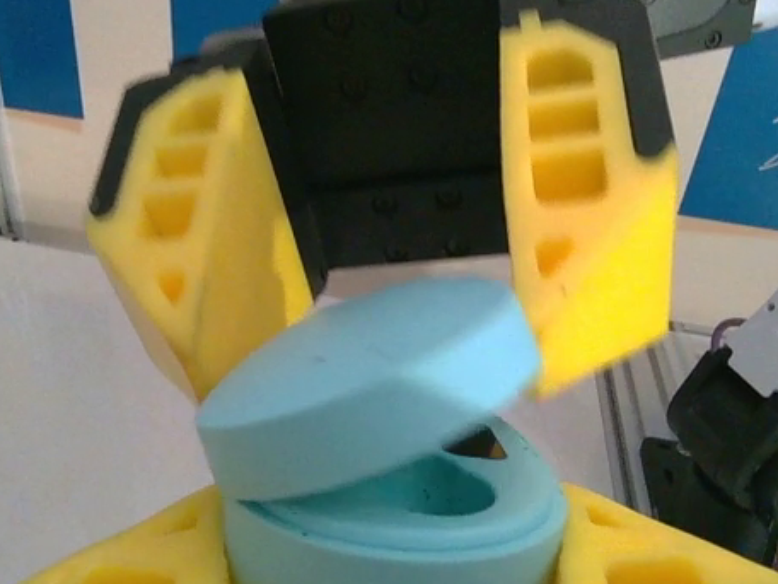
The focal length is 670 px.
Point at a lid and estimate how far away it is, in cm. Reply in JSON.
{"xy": [388, 374], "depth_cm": 5.9}
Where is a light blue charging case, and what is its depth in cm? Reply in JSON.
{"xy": [394, 557], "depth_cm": 6.1}
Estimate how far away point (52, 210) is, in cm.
81.9
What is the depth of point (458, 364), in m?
0.062
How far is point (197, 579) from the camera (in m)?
0.066
